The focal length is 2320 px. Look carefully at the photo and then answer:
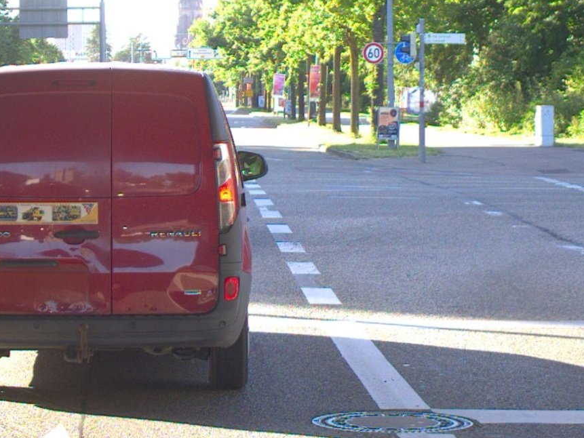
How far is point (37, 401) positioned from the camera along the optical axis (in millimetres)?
12311

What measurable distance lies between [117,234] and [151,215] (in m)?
0.20

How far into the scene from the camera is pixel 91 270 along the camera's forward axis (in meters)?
11.8

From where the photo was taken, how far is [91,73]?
11.9 metres

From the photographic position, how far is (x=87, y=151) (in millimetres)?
11832

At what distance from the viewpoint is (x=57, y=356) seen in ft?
39.0

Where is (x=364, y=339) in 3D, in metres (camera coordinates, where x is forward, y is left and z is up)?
(15.58, -0.48, -0.80)

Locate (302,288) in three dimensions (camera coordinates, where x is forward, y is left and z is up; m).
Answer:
(19.62, -0.09, -0.58)

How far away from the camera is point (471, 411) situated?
39.6 feet

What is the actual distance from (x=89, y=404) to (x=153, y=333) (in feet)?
1.96

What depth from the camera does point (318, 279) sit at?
20.6m

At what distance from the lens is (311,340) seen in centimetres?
1552

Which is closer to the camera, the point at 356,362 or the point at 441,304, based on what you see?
the point at 356,362

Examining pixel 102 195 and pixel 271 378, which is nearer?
pixel 102 195

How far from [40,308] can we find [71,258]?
30 cm

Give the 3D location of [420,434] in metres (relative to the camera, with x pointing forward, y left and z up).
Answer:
(11.26, -0.61, -1.03)

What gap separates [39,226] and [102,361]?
0.75 meters

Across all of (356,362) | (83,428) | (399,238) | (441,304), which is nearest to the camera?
(83,428)

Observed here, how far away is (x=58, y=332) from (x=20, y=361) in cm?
89

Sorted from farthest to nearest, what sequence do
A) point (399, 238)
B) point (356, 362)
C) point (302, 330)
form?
point (399, 238)
point (302, 330)
point (356, 362)

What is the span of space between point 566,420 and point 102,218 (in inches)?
100.0

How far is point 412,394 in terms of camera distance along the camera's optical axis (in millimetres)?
12673

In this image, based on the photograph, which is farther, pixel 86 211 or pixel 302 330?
pixel 302 330
